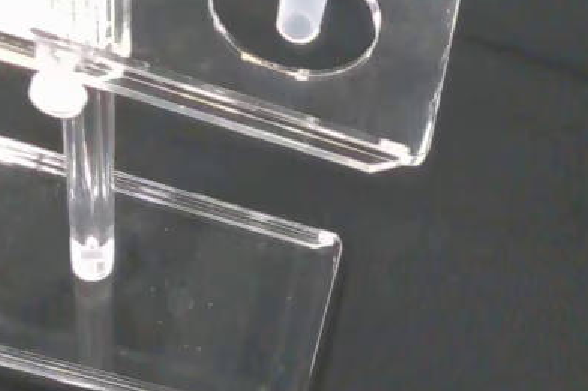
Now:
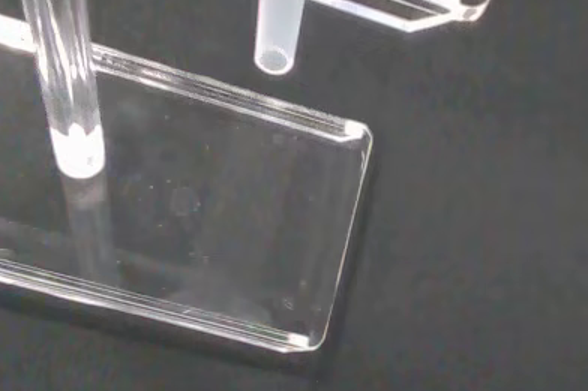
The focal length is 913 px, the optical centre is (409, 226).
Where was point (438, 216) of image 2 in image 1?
[399, 313]
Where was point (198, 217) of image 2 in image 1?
[191, 315]
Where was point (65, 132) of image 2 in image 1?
[83, 243]
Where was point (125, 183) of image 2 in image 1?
[129, 286]
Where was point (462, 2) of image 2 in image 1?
[408, 153]
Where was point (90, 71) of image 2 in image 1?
[111, 192]
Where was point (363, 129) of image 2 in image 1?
[334, 237]
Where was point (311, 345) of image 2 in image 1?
out of view
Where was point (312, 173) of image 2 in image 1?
[290, 276]
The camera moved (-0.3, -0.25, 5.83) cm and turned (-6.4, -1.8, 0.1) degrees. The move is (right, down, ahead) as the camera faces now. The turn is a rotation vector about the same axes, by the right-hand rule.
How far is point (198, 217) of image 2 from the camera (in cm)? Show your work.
Match in image 1: (191, 315)
Lens distortion: small
Corrected for the turn = (191, 315) rotated by (6.4, 1.8, -0.1) degrees = (222, 213)
Disparity in x = 222 - 198 = 24 px
Pixels from centre = 222 - 409 = -187 px
Depth = (focal length * move right - pixels from centre * move ahead) / disparity = (913 * (-0.3) - (-187) * 5.83) / 24 = (-273.9 - (-1090.21)) / 24 = 816.31 / 24 = 34.0 cm
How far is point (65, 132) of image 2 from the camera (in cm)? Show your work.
Match in image 1: (83, 243)
Lens distortion: small
Corrected for the turn = (83, 243) rotated by (6.4, 1.8, -0.1) degrees = (114, 142)
Disparity in x = 114 - 65 = 49 px
Pixels from centre = 114 - 409 = -295 px
Depth = (focal length * move right - pixels from centre * move ahead) / disparity = (913 * (-0.3) - (-295) * 5.83) / 49 = (-273.9 - (-1719.85)) / 49 = 1445.95 / 49 = 29.5 cm
